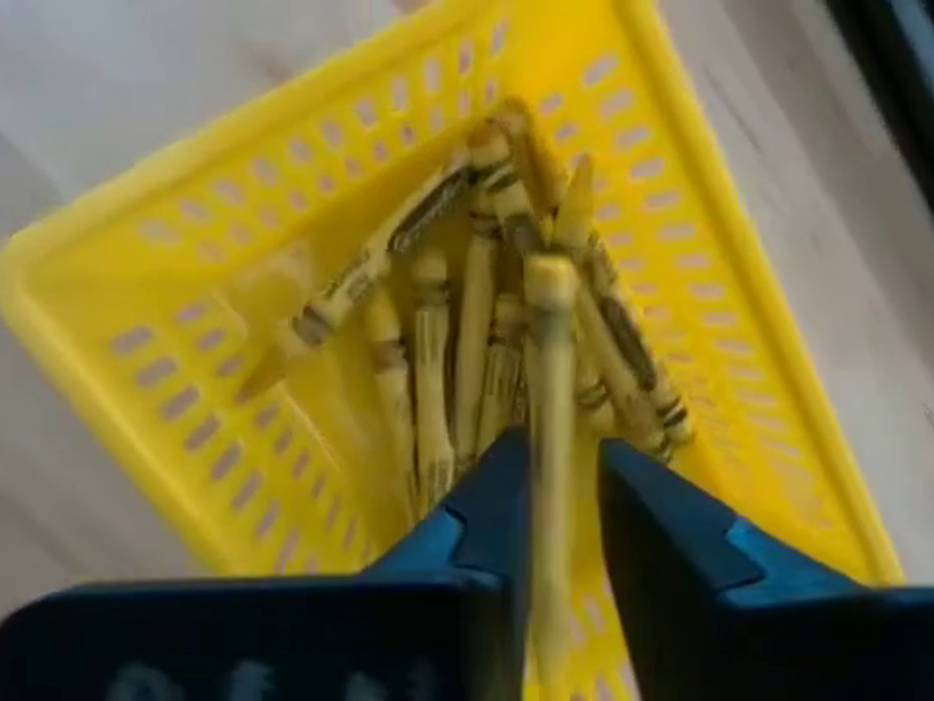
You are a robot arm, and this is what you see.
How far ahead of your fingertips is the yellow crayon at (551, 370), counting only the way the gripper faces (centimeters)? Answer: approximately 3.9 cm
